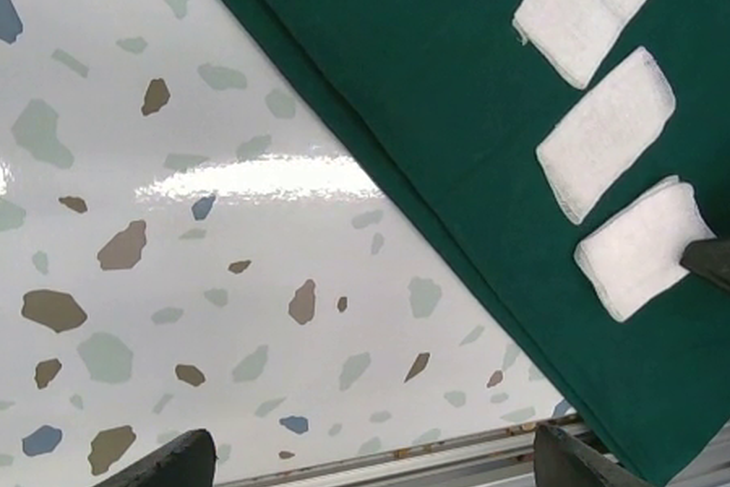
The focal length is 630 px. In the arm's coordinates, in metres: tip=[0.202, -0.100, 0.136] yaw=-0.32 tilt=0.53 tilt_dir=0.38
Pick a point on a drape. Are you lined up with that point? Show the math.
Drape: at (464, 114)
Going straight down, the gripper lands at: (253, 246)
Error right in the image ≈ 0.091 m
Error up in the image ≈ 0.045 m
Image right, in the arm's axes = (cos(yaw), sin(yaw)) = (cos(-0.32), sin(-0.32)) = (0.949, -0.315)
Image up, in the arm's axes = (-sin(yaw), cos(yaw)) = (0.315, 0.949)
Move = error right × image right + error up × image up = 0.091 × (0.949, -0.315) + 0.045 × (0.315, 0.949) = (0.101, 0.014) m
New position = tip + move = (0.202, -0.100) + (0.101, 0.014) = (0.303, -0.086) m
Distance to move = √(0.101² + 0.014²) = 0.102 m
Lined up (within 0.02 m)? 0.102 ≥ 0.02, so no
